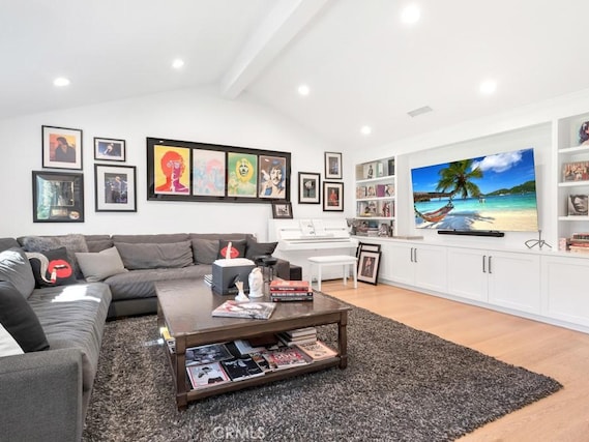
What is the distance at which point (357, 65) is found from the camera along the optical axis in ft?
12.1

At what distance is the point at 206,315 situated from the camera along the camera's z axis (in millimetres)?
1915

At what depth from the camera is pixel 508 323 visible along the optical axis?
3298 millimetres

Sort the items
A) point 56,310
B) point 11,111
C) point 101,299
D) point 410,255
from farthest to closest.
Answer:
point 410,255
point 11,111
point 101,299
point 56,310

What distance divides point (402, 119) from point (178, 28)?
2.97 meters

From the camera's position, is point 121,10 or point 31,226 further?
point 31,226

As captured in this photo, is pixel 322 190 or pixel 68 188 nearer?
pixel 68 188

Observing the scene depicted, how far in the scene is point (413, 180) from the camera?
4.89 meters

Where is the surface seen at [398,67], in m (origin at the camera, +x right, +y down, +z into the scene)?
(1.10, -1.63, 3.56)

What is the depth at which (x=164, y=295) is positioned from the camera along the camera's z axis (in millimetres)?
2341

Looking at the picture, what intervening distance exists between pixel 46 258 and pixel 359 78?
12.3 feet

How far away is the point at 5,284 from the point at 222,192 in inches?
131

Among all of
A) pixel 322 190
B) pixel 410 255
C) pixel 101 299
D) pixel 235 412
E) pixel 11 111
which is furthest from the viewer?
pixel 322 190

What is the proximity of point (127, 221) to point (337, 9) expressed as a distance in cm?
335

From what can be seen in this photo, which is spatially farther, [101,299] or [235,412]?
[101,299]

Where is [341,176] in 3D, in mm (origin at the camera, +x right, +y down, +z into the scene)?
(808, -778, 5799)

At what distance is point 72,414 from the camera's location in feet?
3.73

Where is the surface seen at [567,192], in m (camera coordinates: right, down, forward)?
(2.73, -0.29, 3.41)

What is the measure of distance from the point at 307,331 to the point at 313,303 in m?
0.25

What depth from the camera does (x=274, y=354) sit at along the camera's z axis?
2127mm

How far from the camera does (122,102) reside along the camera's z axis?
4.09m

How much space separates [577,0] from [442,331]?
8.97 feet

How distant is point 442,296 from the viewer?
431 cm
